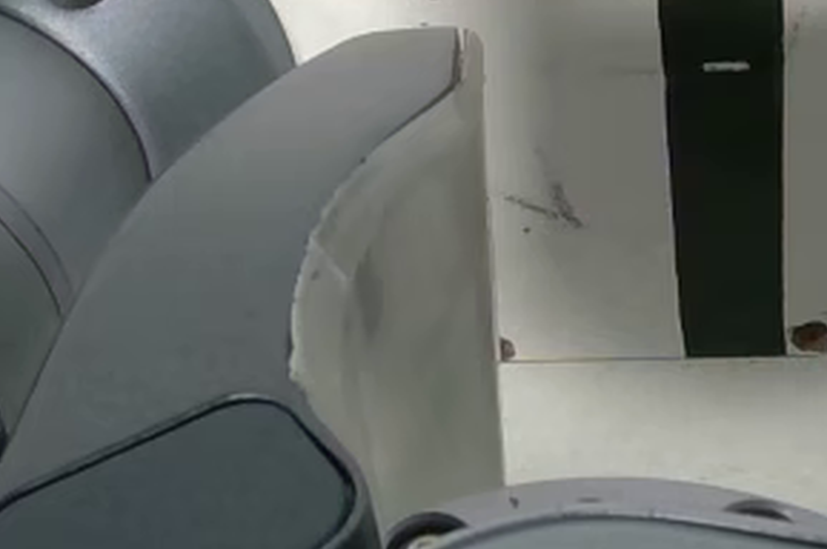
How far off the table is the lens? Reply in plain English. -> It's 168mm up.
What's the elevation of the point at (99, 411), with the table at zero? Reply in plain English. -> It's 119mm up.
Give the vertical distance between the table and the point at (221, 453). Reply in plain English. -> It's 123mm up.
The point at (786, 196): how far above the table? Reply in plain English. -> Its height is 0mm.
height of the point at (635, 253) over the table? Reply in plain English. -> Its height is 0mm.
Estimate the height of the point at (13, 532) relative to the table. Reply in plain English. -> Its height is 129mm.
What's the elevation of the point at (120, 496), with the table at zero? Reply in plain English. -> Its height is 126mm.
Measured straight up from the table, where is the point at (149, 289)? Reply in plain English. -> It's 108mm up.
